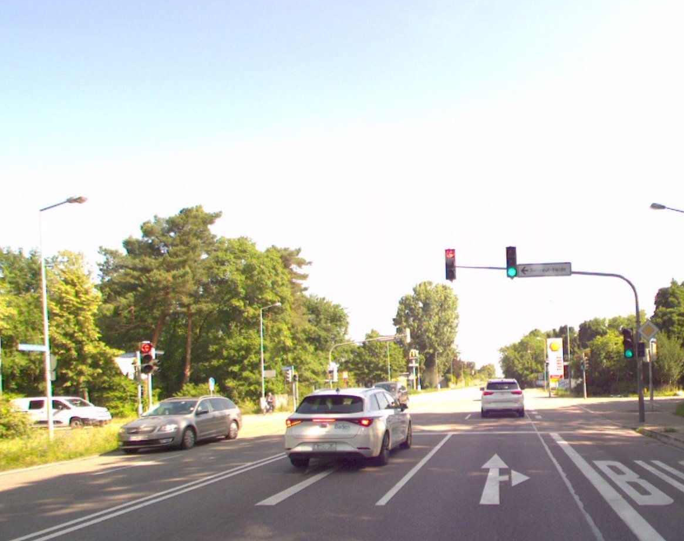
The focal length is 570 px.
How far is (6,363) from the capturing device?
5082 cm

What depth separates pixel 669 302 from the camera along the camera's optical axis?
45753 millimetres

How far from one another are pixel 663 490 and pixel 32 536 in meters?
7.31

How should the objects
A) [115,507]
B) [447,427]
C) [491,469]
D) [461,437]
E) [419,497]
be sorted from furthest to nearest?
1. [447,427]
2. [461,437]
3. [491,469]
4. [115,507]
5. [419,497]

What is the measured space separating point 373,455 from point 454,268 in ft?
38.9

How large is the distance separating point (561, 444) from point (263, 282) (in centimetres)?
4101

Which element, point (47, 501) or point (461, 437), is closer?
point (47, 501)

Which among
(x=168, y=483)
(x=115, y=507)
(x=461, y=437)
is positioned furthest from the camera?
(x=461, y=437)

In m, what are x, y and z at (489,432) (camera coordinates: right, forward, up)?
(4.30, 15.94, -4.61)

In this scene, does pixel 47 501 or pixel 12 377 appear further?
pixel 12 377

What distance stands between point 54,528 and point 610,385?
44845mm

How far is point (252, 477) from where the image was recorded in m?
9.61

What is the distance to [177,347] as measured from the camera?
55899 mm

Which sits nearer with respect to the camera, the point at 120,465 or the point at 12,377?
the point at 120,465

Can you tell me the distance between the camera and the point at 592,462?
30.2 feet

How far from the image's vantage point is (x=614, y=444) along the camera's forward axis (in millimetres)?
11882

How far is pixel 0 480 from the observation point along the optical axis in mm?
12679

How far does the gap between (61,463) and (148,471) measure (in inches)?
193

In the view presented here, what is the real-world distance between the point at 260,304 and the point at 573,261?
1504 inches

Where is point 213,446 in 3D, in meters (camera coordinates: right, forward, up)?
(-3.48, 17.17, -4.95)

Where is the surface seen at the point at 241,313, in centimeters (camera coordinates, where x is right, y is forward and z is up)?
(-796, 5328, -384)

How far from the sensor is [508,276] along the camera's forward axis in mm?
20254

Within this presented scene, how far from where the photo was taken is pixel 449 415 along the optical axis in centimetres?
2482
